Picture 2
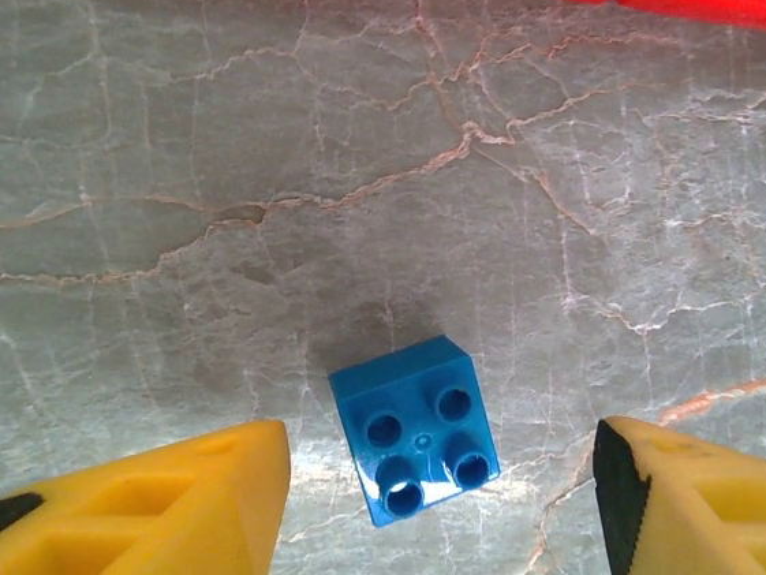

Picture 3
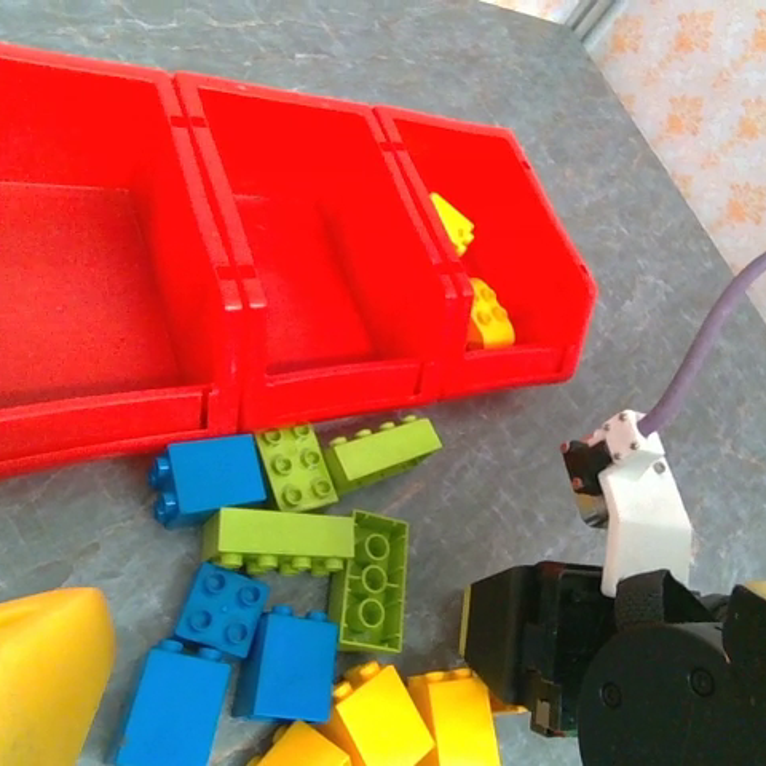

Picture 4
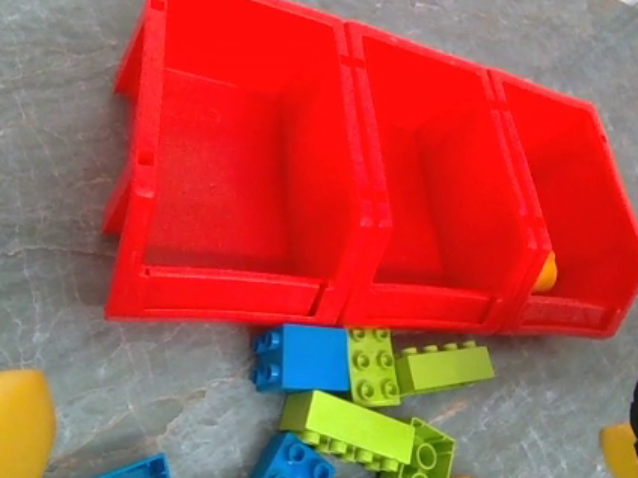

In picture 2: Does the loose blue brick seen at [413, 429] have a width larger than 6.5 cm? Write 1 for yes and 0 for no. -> 0
